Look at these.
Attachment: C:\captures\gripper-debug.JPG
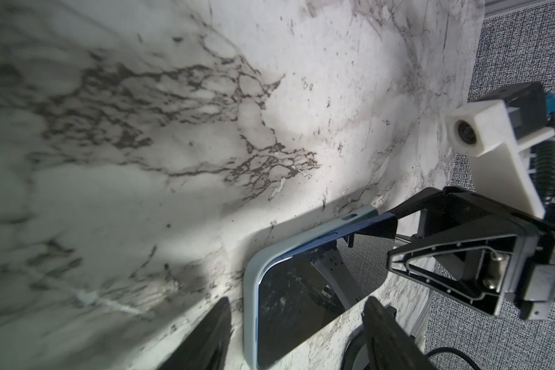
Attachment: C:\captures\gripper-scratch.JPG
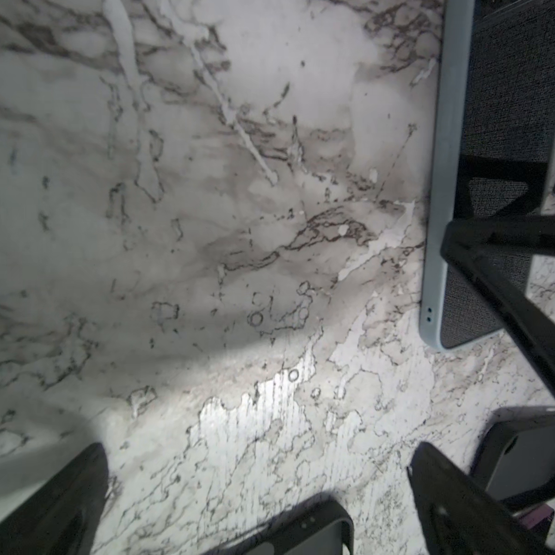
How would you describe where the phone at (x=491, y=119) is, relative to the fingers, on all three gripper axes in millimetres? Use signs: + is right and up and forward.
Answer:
102, 87, 84
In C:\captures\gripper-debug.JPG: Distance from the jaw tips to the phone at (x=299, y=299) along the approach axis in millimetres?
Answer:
27
